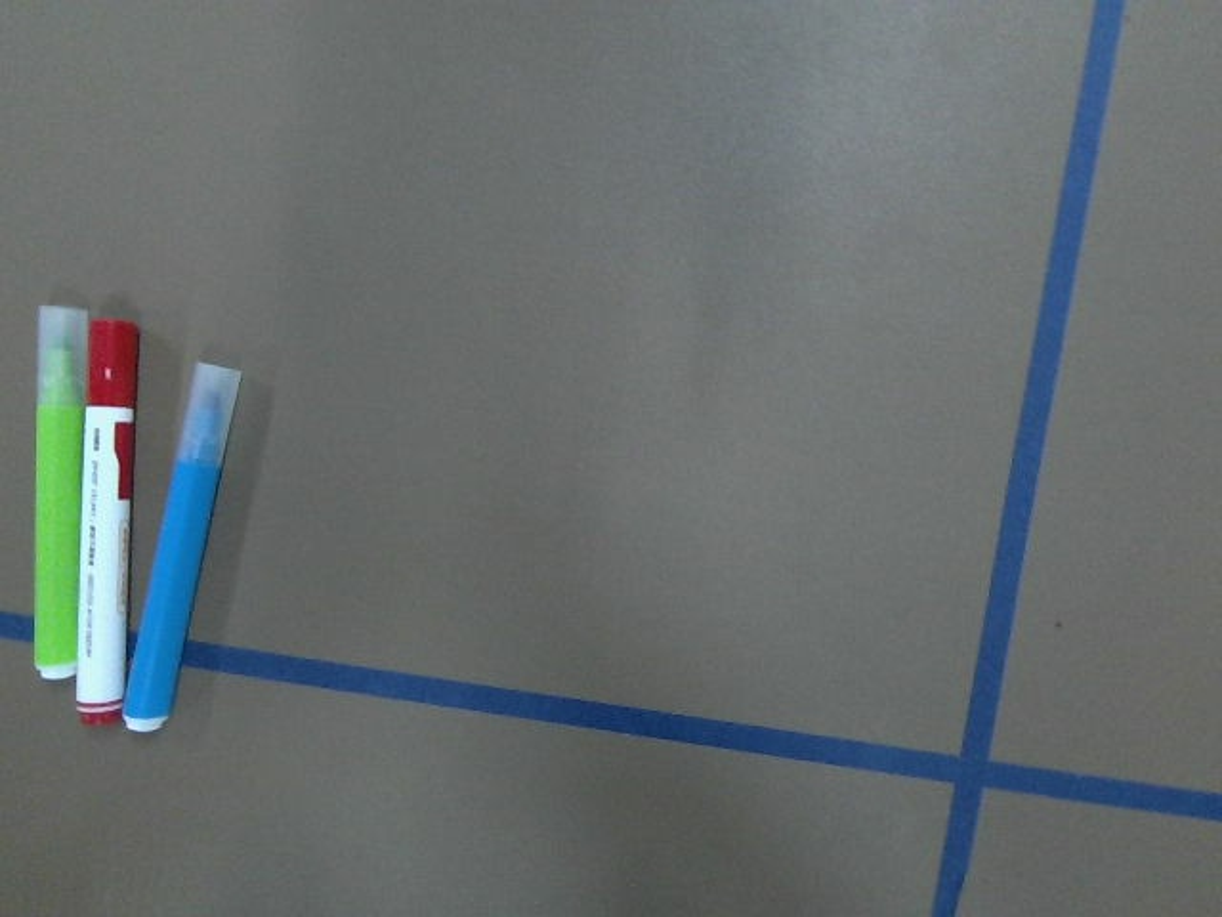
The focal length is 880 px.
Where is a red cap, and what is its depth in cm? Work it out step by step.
Pixel: (111, 339)
Endpoints: (112, 405), (114, 319)
Span in the image = sqrt((114 - 112)**2 + (405 - 319)**2) = 86 px
Physical span ~ 3.0 cm
Depth = focal length * physical span / span in the image = 880 * 3.0 / 86 = 30.7 cm
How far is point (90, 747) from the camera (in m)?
0.324
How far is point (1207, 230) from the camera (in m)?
0.306
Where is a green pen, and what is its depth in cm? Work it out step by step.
Pixel: (62, 323)
Endpoints: (54, 679), (63, 306)
Span in the image = sqrt((63 - 54)**2 + (679 - 306)**2) = 373 px
Physical span ~ 13.3 cm
Depth = focal length * physical span / span in the image = 880 * 13.3 / 373 = 31.4 cm
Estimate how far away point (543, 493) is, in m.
0.316
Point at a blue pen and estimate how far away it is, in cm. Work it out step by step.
Pixel: (214, 386)
Endpoints: (142, 730), (218, 367)
Span in the image = sqrt((218 - 142)**2 + (730 - 367)**2) = 371 px
Physical span ~ 13.1 cm
Depth = focal length * physical span / span in the image = 880 * 13.1 / 371 = 31.1 cm
